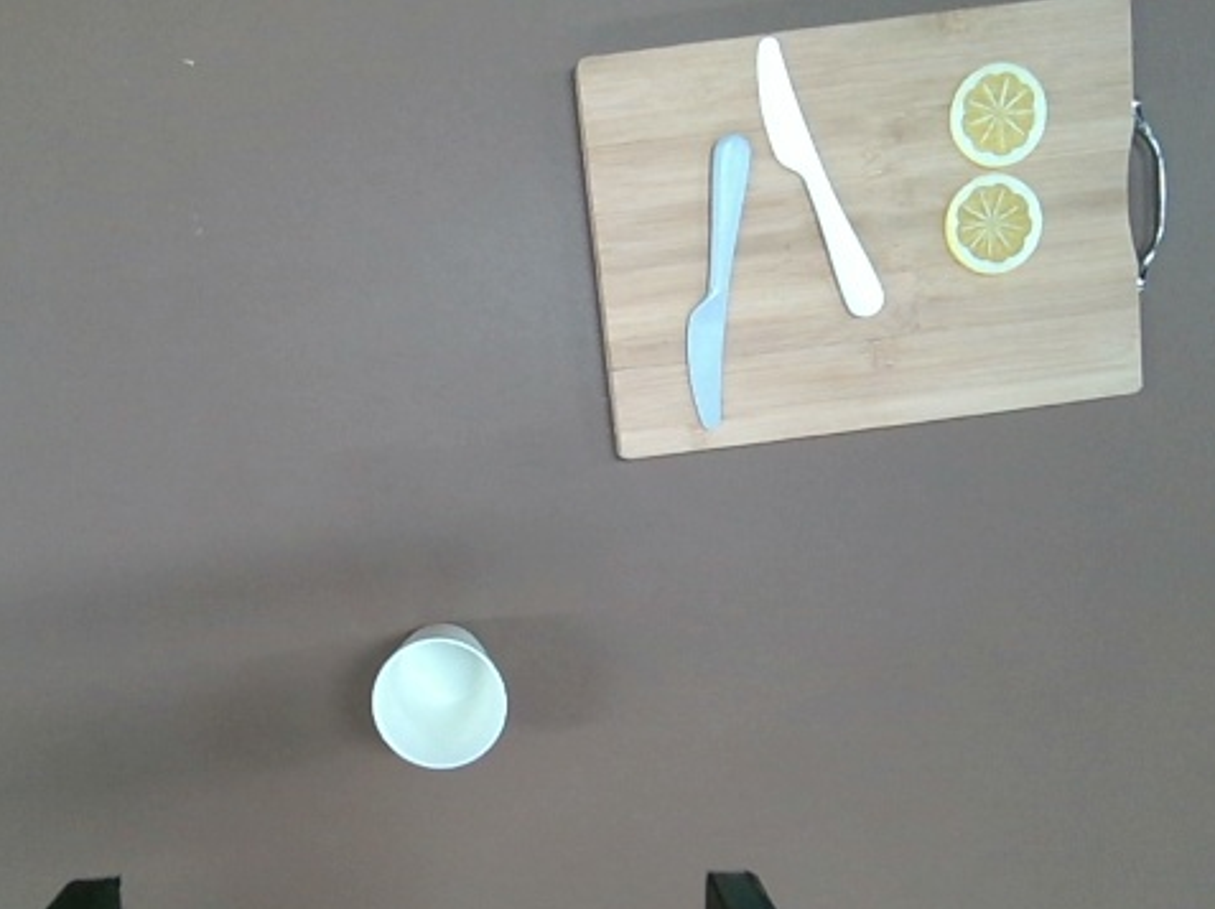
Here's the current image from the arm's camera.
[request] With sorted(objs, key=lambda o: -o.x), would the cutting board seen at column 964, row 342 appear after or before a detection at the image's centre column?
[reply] before
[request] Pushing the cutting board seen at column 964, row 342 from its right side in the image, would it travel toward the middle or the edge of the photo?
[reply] the middle
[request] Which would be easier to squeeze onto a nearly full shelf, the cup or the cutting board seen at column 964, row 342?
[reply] the cup
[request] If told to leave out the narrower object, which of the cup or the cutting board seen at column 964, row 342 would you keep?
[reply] the cutting board
